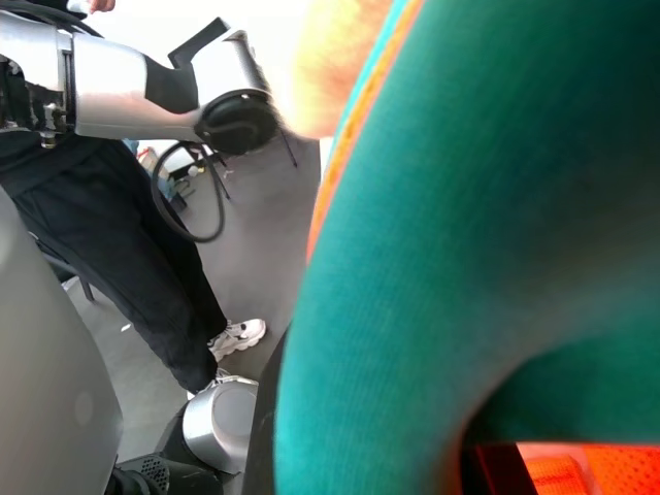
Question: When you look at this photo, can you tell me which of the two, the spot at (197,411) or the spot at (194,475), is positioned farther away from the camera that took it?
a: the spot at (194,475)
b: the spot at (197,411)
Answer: b

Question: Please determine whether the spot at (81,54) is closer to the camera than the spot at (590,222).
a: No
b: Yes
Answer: a

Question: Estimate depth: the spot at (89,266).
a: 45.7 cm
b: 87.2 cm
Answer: b

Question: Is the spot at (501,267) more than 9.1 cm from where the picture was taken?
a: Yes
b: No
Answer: b

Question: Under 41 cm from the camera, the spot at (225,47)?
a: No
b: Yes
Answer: b

